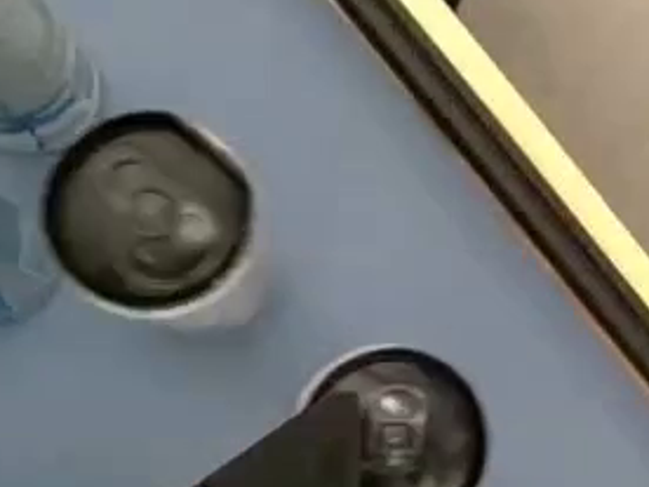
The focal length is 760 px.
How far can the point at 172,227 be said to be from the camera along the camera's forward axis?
0.767 ft

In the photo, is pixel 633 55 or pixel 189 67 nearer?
pixel 189 67

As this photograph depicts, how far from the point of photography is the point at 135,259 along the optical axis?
0.231m

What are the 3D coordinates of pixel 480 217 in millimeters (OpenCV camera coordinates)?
(81, -14, 389)

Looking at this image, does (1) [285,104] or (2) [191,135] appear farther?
(1) [285,104]

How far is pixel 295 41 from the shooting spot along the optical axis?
1.345 feet

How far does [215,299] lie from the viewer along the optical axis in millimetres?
229

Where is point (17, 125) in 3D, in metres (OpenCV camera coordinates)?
(-0.122, -0.047, 0.352)

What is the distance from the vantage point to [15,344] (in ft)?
1.255

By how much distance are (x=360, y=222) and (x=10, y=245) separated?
5.96 inches

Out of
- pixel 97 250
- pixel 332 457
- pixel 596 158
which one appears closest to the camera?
pixel 332 457

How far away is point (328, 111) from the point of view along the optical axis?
40.1 centimetres

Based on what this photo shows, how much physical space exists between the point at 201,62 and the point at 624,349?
25.7cm

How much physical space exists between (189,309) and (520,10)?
1168 millimetres

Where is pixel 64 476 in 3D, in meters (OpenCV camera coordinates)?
(-0.113, 0.105, 0.366)

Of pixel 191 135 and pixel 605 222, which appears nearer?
pixel 191 135

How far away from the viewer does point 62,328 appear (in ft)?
1.256

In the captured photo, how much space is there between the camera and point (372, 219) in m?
0.391

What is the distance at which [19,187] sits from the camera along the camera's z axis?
0.391 m

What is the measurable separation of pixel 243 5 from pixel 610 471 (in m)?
0.300

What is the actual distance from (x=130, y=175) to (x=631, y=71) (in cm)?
117.9

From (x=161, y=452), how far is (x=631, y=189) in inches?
39.57

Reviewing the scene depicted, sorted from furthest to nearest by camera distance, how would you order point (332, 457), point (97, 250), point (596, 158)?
1. point (596, 158)
2. point (97, 250)
3. point (332, 457)
